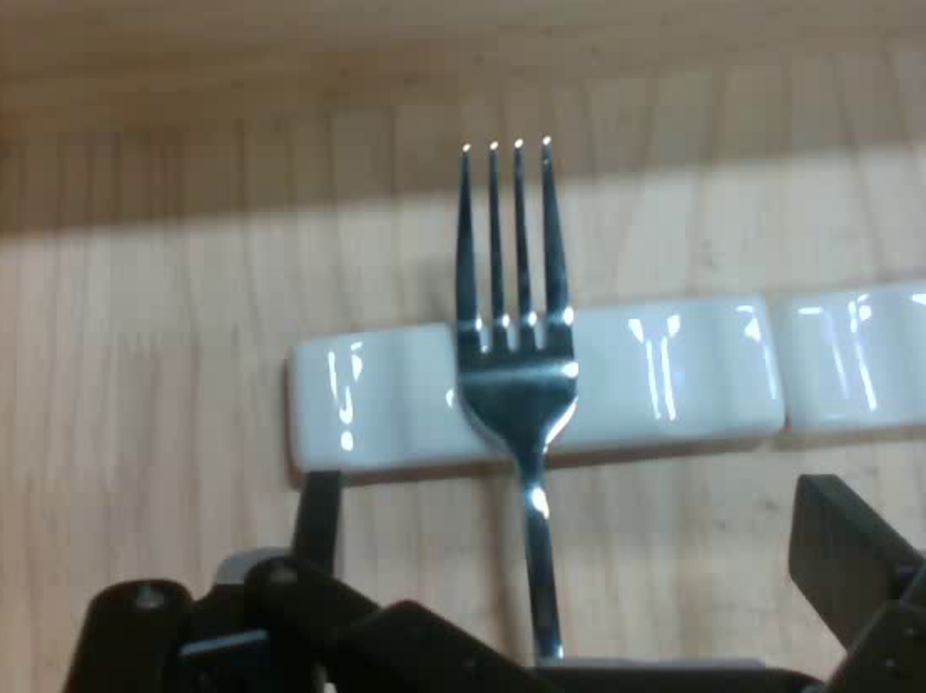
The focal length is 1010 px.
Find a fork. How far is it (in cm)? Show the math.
Location: (515, 368)
Endpoints: (465, 406), (575, 397)
Size in pixels = √((575 - 465)² + (406 - 397)²) = 110 px
Actual size ≈ 2.5 cm
Depth = focal length · actual size / size in pixels = 1010 · 2.5 / 110 = 23.0 cm
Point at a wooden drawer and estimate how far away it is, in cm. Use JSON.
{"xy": [154, 159], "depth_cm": 27.7}
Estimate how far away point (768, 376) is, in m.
0.234
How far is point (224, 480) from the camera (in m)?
0.249
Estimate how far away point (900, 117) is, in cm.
26.0
